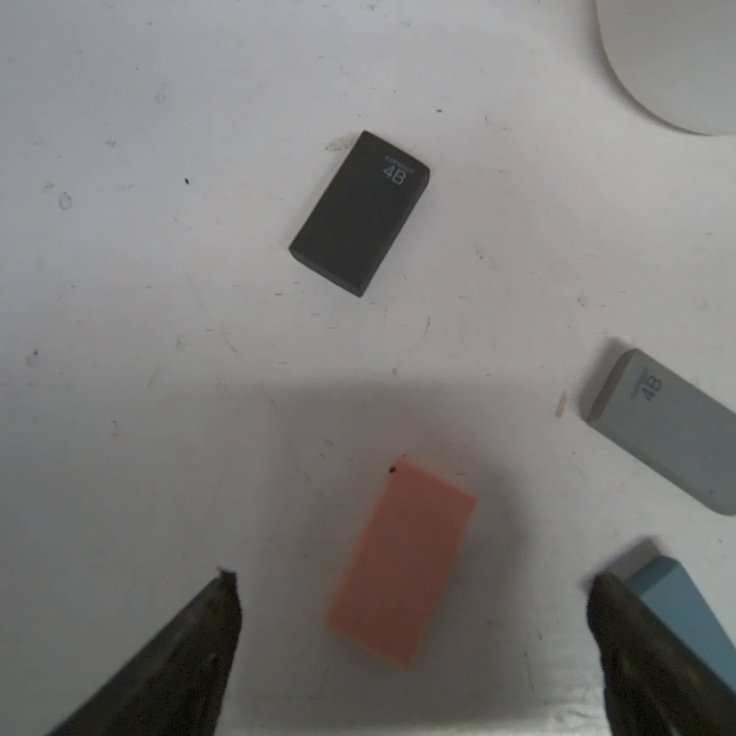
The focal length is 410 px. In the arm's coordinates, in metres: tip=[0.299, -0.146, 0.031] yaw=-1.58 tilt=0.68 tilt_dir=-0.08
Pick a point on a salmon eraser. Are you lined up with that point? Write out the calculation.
Salmon eraser: at (402, 561)
Going straight down, the gripper lands at: (406, 577)
Error right in the image ~ -0.001 m
Error up in the image ~ 0.003 m
Image right, in the arm's axes = (cos(yaw), sin(yaw)) = (cos(-1.58), sin(-1.58)) = (-0.009, -1.000)
Image up, in the arm's axes = (-sin(yaw), cos(yaw)) = (1.000, -0.009)
Move = error right * image right + error up * image up = -0.001 * (-0.009, -1.000) + 0.003 * (1.000, -0.009) = (0.003, 0.001) m
New position = tip + move = (0.299, -0.146) + (0.003, 0.001) = (0.302, -0.145) m
Length of the move = sqrt(0.003**2 + 0.001**2) = 0.003 m
Lined up (within 0.02 m)? 0.003 < 0.02, so yes
